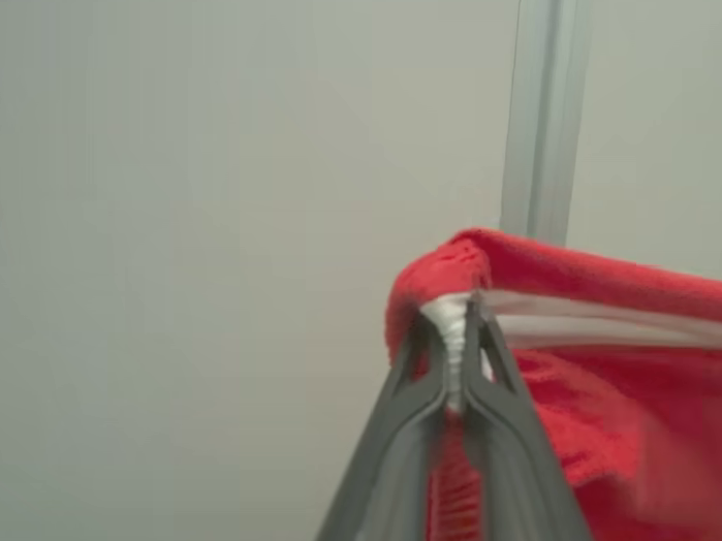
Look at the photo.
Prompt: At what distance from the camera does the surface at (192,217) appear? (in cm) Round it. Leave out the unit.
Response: 30

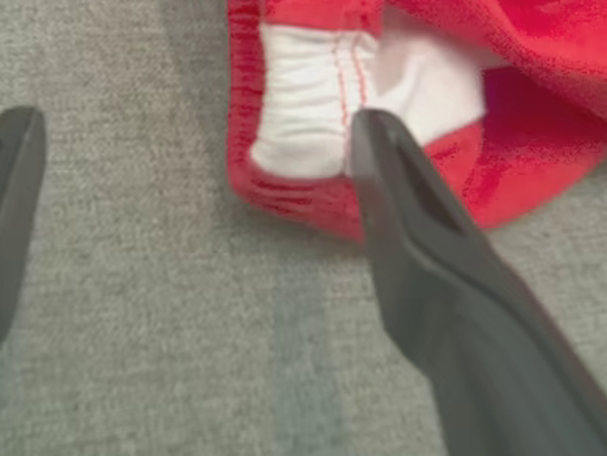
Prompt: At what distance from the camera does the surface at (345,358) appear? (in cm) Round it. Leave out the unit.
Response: 12

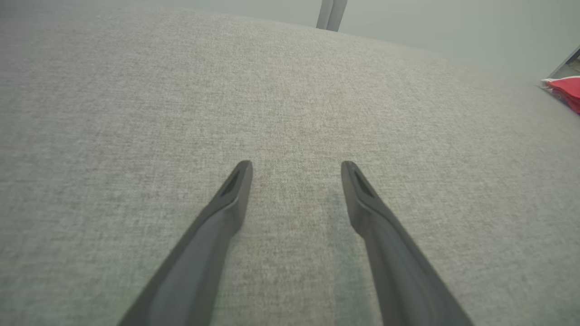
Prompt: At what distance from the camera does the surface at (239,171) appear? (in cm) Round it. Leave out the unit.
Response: 10

